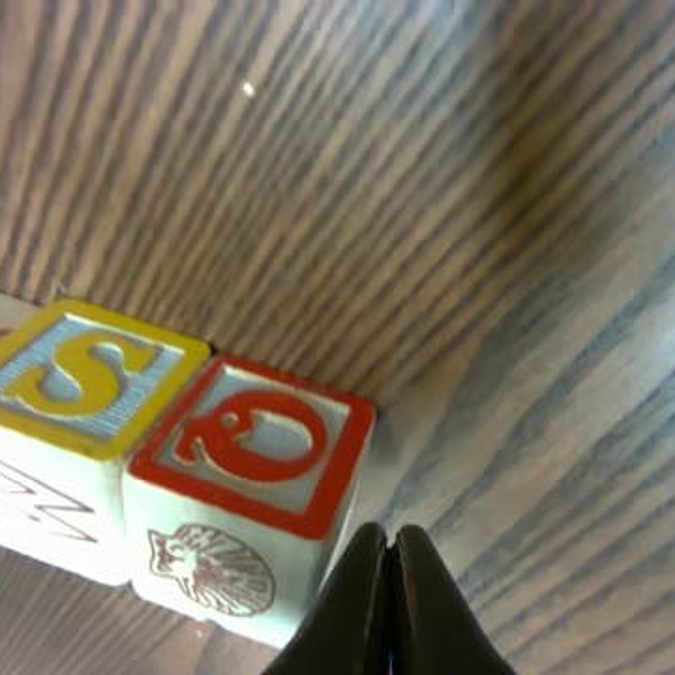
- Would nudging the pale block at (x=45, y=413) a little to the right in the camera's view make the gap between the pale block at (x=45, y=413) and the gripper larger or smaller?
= smaller
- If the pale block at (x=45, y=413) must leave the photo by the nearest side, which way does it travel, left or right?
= left
